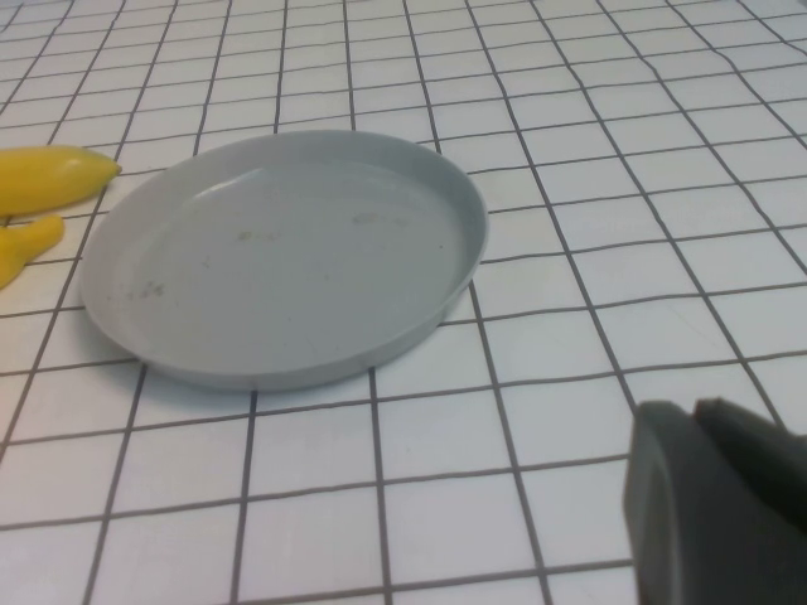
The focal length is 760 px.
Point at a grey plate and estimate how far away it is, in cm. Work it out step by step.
Pixel: (291, 252)
Edge pixels: (84, 302), (487, 221)
Size in the image = √((487 - 84)² + (302 - 221)²) = 411 px
Real size ≈ 18.4 cm
Distance from the camera = focal length × real size / size in the image = 760 × 18.4 / 411 = 34.0 cm
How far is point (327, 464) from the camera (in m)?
0.28
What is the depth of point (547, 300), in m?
0.34
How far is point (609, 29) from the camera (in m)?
0.55
